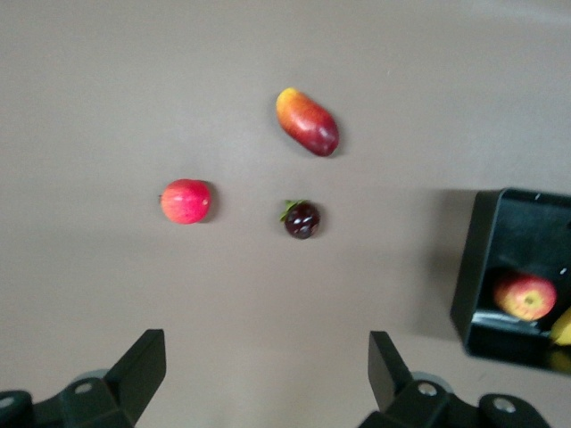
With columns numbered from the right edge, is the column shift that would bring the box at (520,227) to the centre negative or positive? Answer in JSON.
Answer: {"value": "positive"}
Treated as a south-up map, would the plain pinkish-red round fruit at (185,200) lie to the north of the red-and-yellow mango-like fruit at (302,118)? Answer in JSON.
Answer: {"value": "yes"}
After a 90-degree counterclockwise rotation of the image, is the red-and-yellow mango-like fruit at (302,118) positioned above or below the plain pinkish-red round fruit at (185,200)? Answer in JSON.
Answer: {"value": "above"}
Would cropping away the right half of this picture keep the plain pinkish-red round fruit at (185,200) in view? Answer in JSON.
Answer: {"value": "yes"}
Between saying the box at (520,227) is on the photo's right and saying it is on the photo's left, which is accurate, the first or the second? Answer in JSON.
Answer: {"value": "the first"}
